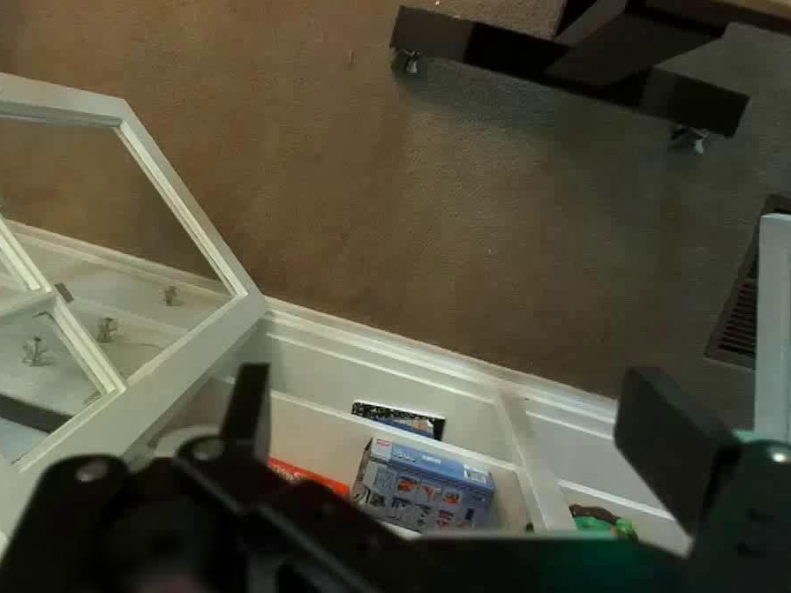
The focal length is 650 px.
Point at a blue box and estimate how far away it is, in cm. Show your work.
Position in the image: (418, 491)
Edges: (359, 471), (489, 511)
Size in pixels = √((489 − 359)² + (511 − 471)²) = 136 px
Real size ≈ 20.2 cm
Distance = focal length × real size ÷ size in pixels = 650 × 20.2 ÷ 136 = 96.5 cm
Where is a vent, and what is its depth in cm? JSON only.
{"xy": [732, 347], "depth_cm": 132.5}
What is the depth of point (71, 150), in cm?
141.7
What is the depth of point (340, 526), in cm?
8.9
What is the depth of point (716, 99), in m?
1.121
